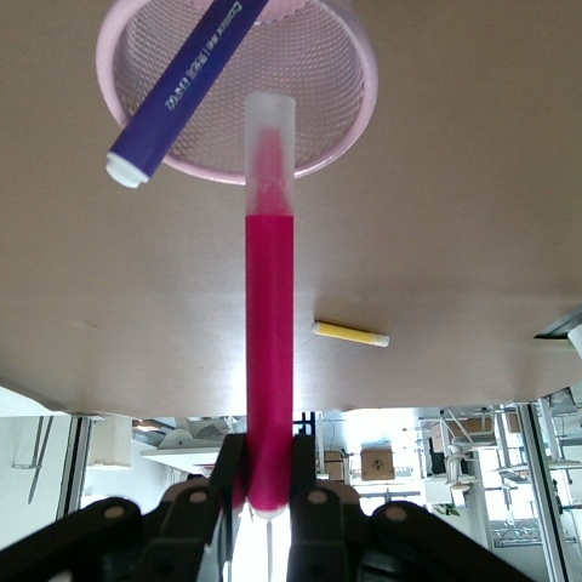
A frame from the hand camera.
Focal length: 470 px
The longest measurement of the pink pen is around 0.125 m.
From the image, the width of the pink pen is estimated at 0.014 m.
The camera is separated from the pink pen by 0.138 m.
